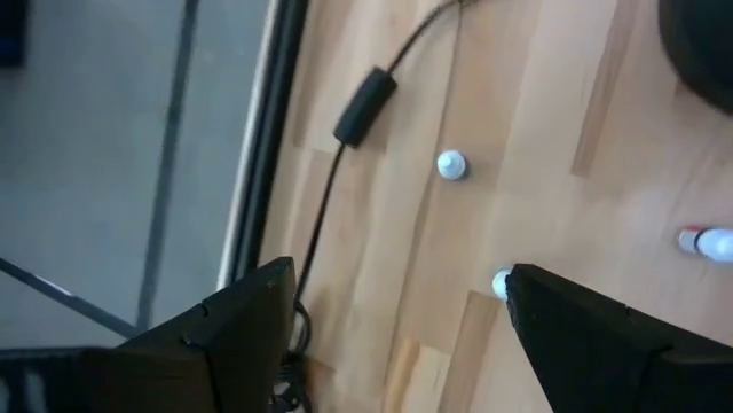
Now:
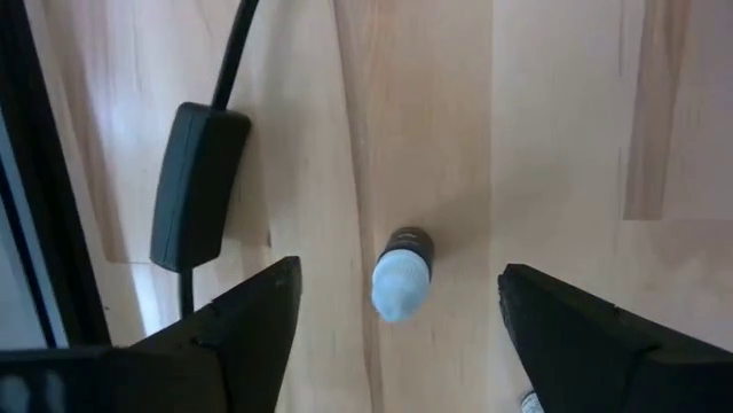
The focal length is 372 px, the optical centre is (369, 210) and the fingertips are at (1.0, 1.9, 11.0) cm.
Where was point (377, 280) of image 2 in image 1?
[440, 159]
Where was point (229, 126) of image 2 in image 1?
[389, 85]
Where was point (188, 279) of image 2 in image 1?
[341, 153]
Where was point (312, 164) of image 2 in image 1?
[420, 114]
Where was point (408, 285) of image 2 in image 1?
[455, 167]
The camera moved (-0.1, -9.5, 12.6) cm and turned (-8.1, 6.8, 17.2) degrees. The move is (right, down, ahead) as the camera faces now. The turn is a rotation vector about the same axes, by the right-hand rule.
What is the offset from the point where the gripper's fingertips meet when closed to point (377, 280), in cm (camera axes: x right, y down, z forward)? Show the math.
In image 1: (440, 159)
Lens distortion: small
Without the rotation = (440, 159) rotated by (8.1, -6.8, -17.2) degrees = (371, 93)
Disparity in y = 93 - 280 = -187 px
Pixels from centre = 93 - 210 = -117 px
Depth = (focal length × move down - pixels from centre × move ahead) / disparity = (372 × (-9.5) - (-117) × 12.6) / (-187) = (-3534 - (-1474.2)) / (-187) = -2059.8 / (-187) = 11.0 cm
Right of the camera = (x - centre x) × depth / focal length = (377 - 369) × 11.0 / 372 = 0.2 cm
Down from the camera = (y - centre y) × depth / focal length = (280 - 210) × 11.0 / 372 = 2.1 cm
Offset = (right, down, depth) - fingertips = (0.2, 2.1, 11.0) - (1.0, 1.9, 11.0) = (-0.8, 0.2, 0.0) cm
Is that point where the fingertips would close? yes
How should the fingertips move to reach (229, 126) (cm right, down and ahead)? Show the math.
In image 1: (389, 85)
Lens distortion: small
Without the rotation = (389, 85) rotated by (8.1, -6.8, -17.2) degrees = (297, 29)
Disparity in y = 29 - 126 = -97 px
Pixels from centre = 29 - 210 = -181 px
Depth = (focal length × move down - pixels from centre × move ahead) / disparity = (372 × (-9.5) - (-181) × 12.6) / (-97) = (-3534 - (-2280.6)) / (-97) = -1253.4 / (-97) = 12.9 cm
Right of the camera = (x - centre x) × depth / focal length = (229 - 369) × 12.9 / 372 = -4.9 cm
Down from the camera = (y - centre y) × depth / focal length = (126 - 210) × 12.9 / 372 = -2.9 cm
Offset = (right, down, depth) - fingertips = (-4.9, -2.9, 12.9) - (1.0, 1.9, 11.0) = (-5.9, -4.8, 1.9) cm
Is that point where the fingertips would close? no
